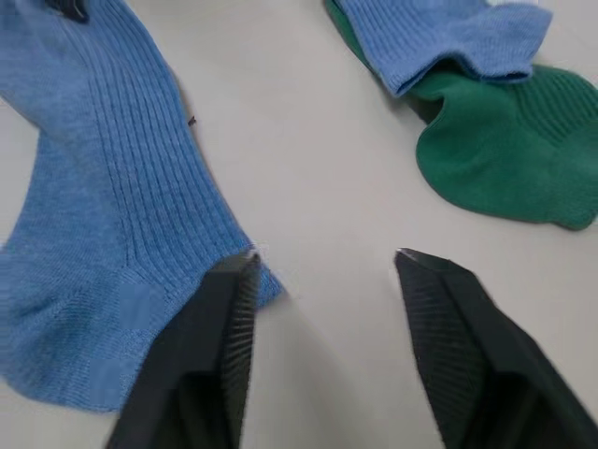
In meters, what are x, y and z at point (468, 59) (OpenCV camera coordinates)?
(0.077, -0.074, 0.166)

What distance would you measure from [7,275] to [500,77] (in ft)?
0.708

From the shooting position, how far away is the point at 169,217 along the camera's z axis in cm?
14.1

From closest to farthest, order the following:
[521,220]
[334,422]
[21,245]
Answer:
[334,422]
[21,245]
[521,220]

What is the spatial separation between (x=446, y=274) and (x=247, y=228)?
0.087 metres

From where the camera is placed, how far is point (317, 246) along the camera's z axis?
0.473 feet

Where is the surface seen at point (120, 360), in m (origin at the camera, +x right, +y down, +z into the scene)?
(-0.058, 0.045, 0.117)

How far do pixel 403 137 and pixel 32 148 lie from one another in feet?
0.530

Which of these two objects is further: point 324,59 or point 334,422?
point 324,59

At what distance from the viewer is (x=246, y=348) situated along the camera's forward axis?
7.6 cm

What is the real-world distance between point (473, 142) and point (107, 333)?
0.162 meters

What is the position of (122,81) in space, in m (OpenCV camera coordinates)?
(-0.078, -0.062, 0.161)

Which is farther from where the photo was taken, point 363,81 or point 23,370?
point 363,81

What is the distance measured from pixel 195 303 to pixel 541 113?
175 mm

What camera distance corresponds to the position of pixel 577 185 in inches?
6.15

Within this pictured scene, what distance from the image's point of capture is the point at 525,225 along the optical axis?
0.157 meters

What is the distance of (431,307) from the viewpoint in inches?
2.99

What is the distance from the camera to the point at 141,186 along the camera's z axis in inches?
5.61

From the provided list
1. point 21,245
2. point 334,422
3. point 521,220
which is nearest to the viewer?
point 334,422

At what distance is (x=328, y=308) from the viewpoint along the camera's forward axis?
133 mm

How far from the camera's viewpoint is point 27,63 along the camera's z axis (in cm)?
16.3

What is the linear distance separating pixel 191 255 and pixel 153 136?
0.055 meters

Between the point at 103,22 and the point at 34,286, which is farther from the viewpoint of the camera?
the point at 103,22
